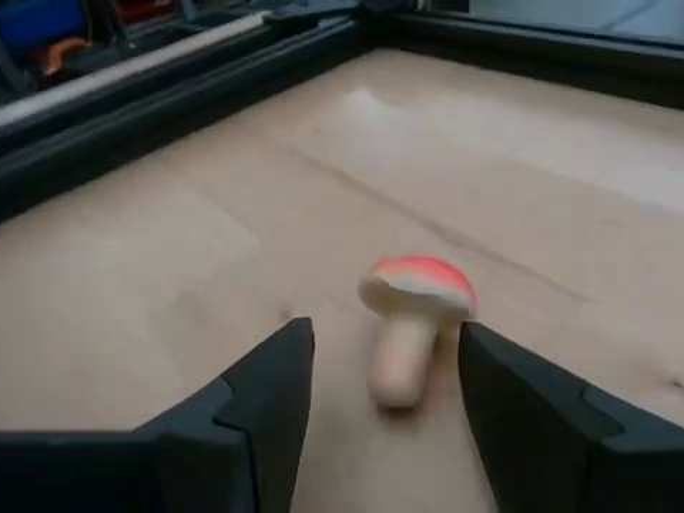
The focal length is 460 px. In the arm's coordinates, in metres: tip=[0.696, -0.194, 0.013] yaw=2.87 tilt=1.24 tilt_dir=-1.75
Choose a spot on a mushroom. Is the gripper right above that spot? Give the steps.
Mushroom: pixel (415, 287)
Where the gripper would land: (392, 339)
Offset right in the image ≈ 0.007 m
Offset up in the image ≈ 0.003 m
Image right, in the arm's axes = (cos(yaw), sin(yaw)) = (cos(2.87), sin(2.87)) = (-0.963, 0.268)
Image up, in the arm's axes = (-sin(yaw), cos(yaw)) = (-0.268, -0.963)
Move = offset right × image right + offset up × image up = 0.007 × (-0.963, 0.268) + 0.003 × (-0.268, -0.963) = (-0.008, -0.001) m
New position = tip + move = (0.696, -0.194) + (-0.008, -0.001) = (0.688, -0.195) m
Distance to move = √((-0.008)² + (-0.001)²) = 0.008 m
Lined up (within 0.02 m)? 0.008 < 0.02, so yes
